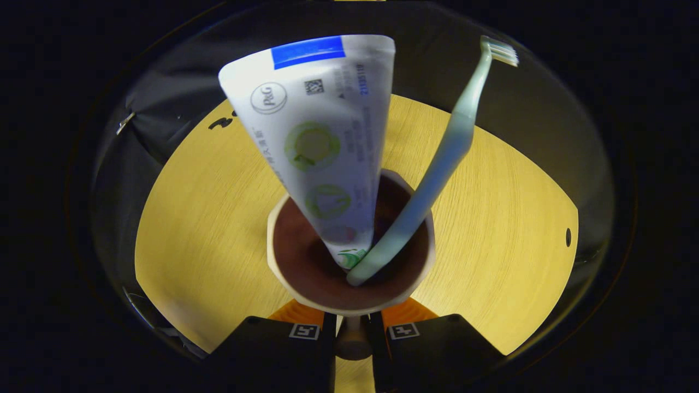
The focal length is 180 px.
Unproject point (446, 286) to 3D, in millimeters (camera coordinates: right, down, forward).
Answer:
(111, 110, 156)

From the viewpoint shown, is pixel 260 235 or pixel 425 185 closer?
pixel 425 185

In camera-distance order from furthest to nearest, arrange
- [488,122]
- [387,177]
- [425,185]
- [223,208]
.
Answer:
[488,122]
[223,208]
[387,177]
[425,185]

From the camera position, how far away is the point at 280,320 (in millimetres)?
70

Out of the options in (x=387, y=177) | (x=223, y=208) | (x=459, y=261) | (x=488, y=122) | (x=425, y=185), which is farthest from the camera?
(x=488, y=122)

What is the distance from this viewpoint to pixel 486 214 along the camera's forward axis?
0.188 metres

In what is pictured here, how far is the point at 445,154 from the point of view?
6.1 cm

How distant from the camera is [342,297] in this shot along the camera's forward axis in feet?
0.279

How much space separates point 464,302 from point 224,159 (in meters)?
0.420

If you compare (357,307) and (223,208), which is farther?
(223,208)

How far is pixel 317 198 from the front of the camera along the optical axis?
0.063 meters

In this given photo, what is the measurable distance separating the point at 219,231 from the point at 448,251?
28.7 centimetres

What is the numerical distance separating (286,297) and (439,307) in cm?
17.2

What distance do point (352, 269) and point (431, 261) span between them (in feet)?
0.164

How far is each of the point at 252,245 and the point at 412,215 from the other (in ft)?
0.600

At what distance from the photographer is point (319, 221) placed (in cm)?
7.3

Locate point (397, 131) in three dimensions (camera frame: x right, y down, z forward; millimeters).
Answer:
(73, -122, 244)

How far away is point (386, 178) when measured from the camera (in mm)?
90

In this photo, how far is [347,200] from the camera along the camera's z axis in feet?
0.210

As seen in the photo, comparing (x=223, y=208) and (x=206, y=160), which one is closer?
(x=223, y=208)

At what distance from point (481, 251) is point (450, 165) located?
0.621 ft

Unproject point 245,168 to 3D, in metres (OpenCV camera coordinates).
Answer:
(-0.153, -0.054, 0.219)

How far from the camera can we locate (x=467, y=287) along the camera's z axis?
153 mm
